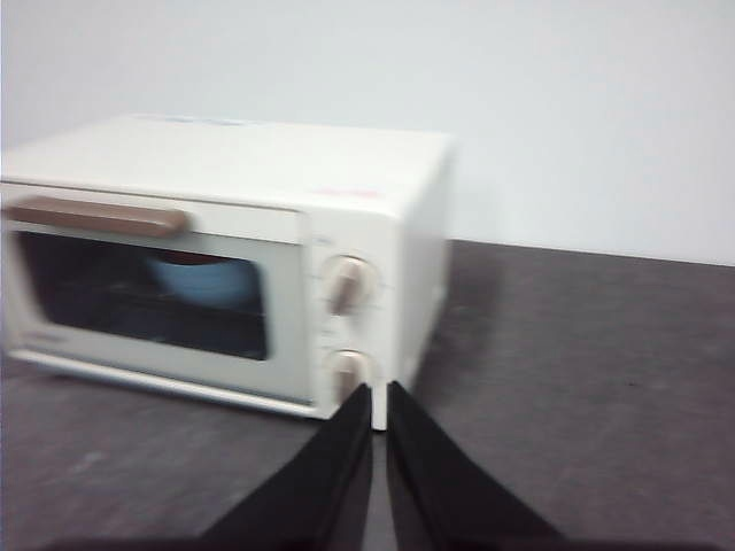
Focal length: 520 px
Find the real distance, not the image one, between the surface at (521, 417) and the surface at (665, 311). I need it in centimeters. 26.5
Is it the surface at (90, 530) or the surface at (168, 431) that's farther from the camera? surface at (168, 431)
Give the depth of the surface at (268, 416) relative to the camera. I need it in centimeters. 44.2
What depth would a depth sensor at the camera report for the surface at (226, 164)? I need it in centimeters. 39.1
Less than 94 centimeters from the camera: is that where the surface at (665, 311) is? Yes.
